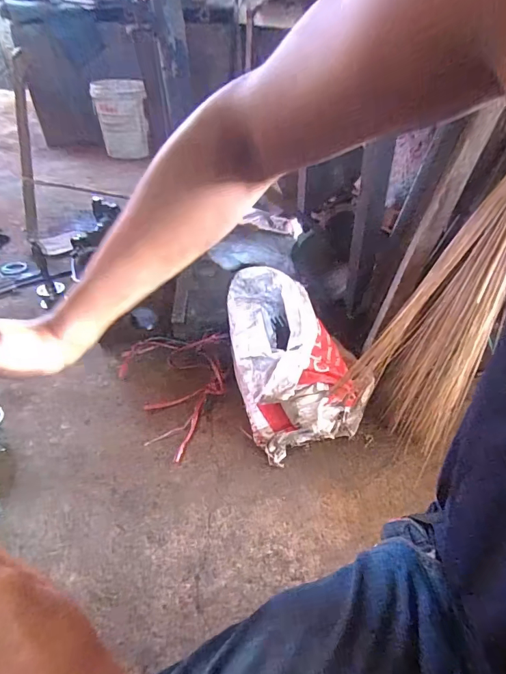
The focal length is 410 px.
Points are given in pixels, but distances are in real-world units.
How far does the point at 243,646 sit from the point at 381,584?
4.86 inches

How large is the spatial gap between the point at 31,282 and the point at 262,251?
32.45 inches

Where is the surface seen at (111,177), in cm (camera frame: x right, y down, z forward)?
(-78.2, -86.7, 246.6)

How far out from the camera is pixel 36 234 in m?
1.810

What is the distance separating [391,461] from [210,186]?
695 millimetres

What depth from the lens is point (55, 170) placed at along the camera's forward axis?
2503mm

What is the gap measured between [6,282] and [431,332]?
4.535 ft

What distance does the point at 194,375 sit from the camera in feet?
3.493

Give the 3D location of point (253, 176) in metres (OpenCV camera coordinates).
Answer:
(0.001, -0.126, 0.349)

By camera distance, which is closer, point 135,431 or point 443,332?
point 443,332

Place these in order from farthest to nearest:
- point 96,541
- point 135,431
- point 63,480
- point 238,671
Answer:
1. point 135,431
2. point 63,480
3. point 96,541
4. point 238,671

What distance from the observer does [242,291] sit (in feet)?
3.254

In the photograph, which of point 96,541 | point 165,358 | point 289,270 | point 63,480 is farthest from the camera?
point 289,270

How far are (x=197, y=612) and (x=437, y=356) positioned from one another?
25.36 inches

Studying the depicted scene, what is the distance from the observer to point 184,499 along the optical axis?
30.21 inches

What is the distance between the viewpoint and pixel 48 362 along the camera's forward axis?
372 millimetres

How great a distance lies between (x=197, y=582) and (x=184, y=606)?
0.038m

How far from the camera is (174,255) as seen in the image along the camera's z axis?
1.243 ft

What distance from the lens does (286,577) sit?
2.096 feet

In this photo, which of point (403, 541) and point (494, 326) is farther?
point (494, 326)

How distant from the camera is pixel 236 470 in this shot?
0.815m

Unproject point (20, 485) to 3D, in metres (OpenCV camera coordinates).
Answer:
(-0.452, 0.293, 0.803)
